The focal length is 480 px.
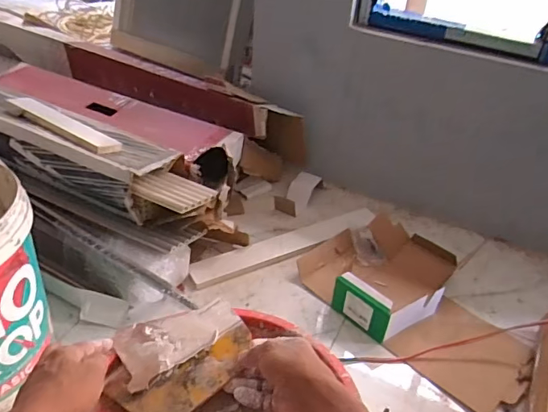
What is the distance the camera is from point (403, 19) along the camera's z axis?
122.3 cm

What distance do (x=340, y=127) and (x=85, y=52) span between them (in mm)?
917

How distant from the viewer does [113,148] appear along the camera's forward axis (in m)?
1.119

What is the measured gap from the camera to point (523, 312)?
3.624 feet

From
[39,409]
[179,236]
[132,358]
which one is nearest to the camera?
[39,409]

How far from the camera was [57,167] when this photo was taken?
111.1 cm

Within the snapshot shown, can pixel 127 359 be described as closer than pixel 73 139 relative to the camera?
Yes

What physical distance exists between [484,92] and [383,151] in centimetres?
31.0

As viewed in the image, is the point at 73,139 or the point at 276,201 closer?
the point at 73,139

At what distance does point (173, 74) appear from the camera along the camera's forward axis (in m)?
1.477

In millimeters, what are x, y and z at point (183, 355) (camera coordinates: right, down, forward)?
(-97, 160, 516)

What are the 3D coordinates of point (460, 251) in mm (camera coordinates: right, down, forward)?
(499, 120, 1256)

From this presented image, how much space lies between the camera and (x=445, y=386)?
3.022 feet

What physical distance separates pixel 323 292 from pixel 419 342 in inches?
10.00

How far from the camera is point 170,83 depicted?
1470 millimetres

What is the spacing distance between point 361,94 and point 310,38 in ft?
0.715

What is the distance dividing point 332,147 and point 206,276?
1.888 feet

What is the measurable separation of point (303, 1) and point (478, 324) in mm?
954

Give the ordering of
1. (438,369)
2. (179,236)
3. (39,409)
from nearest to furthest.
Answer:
(39,409), (438,369), (179,236)

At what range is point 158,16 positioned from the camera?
209.8 centimetres

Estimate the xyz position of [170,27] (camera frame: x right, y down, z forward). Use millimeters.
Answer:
(-448, -770, 2087)

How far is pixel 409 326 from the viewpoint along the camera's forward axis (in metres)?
1.018
